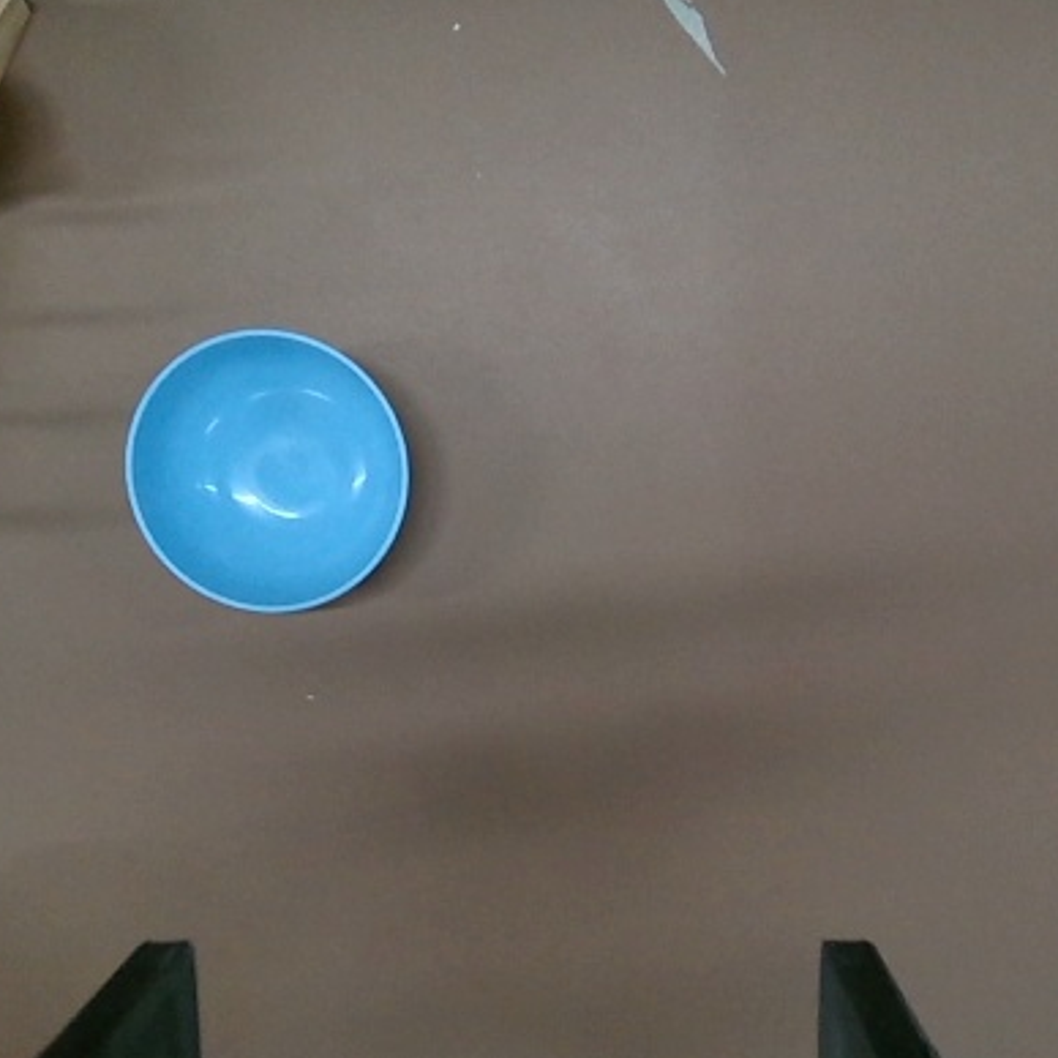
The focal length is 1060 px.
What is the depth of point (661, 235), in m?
0.536
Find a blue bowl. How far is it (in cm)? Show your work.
Position in the image: (263, 443)
Opposite edges: (126, 471), (407, 471)
Apparent span = 407 - 126 = 281 px
True span ≈ 13.4 cm
Distance from the camera = focal length · true span / apparent span = 1060 · 13.4 / 281 = 50.5 cm
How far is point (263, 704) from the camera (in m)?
0.570
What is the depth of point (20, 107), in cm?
52.3
